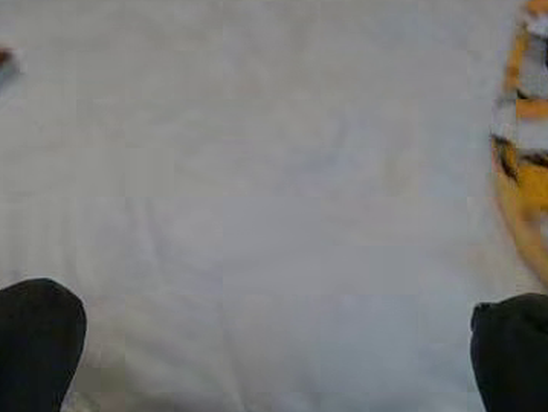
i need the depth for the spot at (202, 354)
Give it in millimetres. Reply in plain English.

Close to 359 millimetres.

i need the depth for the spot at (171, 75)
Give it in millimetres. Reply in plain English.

Close to 611 millimetres.

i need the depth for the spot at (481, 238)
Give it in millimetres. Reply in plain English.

Close to 385 millimetres.

